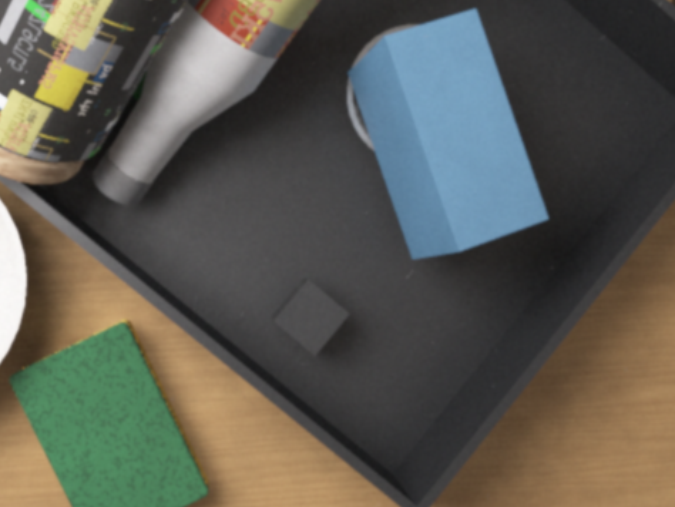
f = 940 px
Guess how far the jar seen at (63, 30) is from the lens. (in centimetres) Digits only. -> 40.6
What's the z-distance of the block seen at (446, 137) from the camera in centimetres? Digits only. -> 46.8
Work out how far the point at (574, 7) is from the jar seen at (63, 30). (in centimetres) Digits only. -> 31.8
The bottle seen at (234, 26) — depth in centimetres? Digits only. -> 45.0
How far off is the block seen at (446, 137) from the point at (576, 37) in centimetres? Digits only. -> 16.2
I'm trying to tell which is farther from the camera, the point at (523, 70) or the point at (200, 91). -> point at (523, 70)
Measure the sponge seen at (110, 435) to the bottle seen at (234, 26), straight line. (in centimetres) Digits only. -> 23.5
Range to the sponge seen at (110, 435) in centimetres? Digits only. -> 52.4
